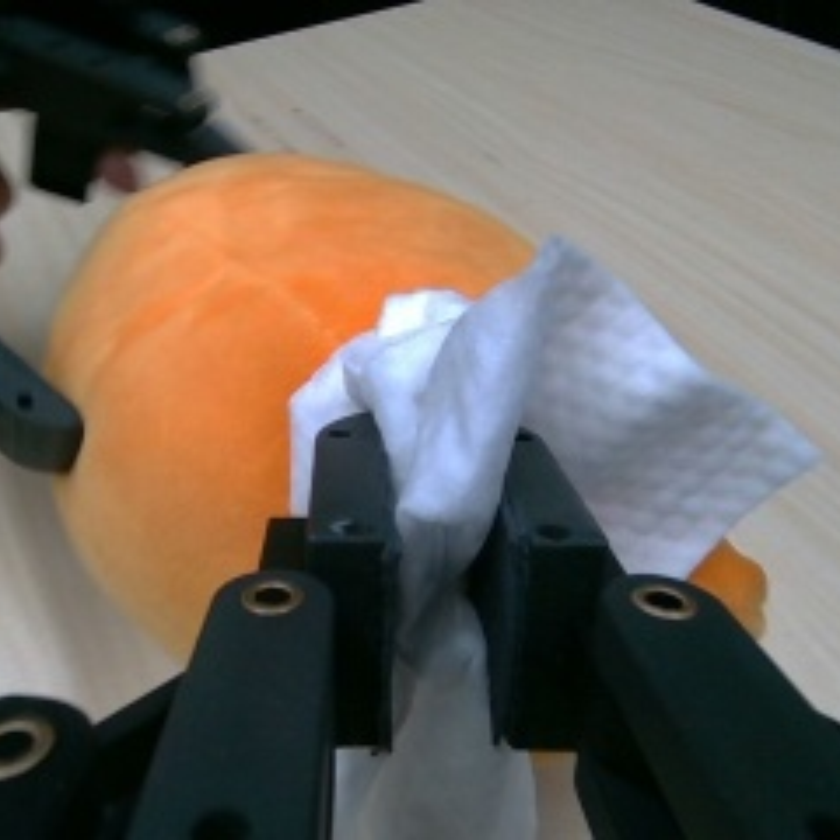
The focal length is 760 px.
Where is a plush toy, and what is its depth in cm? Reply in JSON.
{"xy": [246, 264], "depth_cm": 13.3}
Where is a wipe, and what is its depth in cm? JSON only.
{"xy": [617, 414], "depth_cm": 10.4}
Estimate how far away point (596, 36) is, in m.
0.492
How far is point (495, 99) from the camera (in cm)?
42.9
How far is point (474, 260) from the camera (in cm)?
13.9
